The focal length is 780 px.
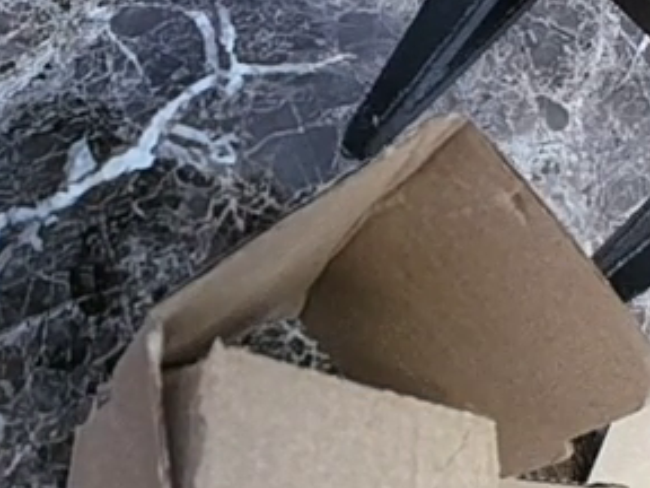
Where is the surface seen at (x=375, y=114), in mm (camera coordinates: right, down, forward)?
(10, -24, 145)

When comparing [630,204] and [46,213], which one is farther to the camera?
[630,204]

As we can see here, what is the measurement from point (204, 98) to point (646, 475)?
0.660 ft

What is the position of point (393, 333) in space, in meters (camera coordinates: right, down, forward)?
(0.015, 0.019, 0.164)

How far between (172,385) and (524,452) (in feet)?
0.31

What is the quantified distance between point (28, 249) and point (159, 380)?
0.11m

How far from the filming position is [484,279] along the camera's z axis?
14.4 cm

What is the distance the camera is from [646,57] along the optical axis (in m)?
0.35

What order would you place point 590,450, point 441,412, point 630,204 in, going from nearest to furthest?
point 441,412 < point 590,450 < point 630,204

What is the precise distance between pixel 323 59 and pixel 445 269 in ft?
0.42

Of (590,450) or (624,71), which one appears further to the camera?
(624,71)

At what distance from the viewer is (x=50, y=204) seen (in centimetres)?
19.5

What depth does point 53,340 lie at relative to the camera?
0.18 metres

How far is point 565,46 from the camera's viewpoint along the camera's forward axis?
1.055ft

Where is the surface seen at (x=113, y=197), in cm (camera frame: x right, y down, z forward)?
(-5.7, -1.3, 20.4)

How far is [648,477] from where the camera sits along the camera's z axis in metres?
0.26

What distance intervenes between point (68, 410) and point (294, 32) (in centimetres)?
14.4

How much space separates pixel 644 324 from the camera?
0.931 feet

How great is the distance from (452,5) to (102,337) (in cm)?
11.8

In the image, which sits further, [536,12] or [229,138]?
[536,12]

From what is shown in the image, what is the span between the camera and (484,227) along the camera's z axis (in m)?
0.14

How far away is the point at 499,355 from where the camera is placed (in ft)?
0.50

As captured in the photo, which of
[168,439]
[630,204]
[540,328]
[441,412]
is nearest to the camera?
[168,439]
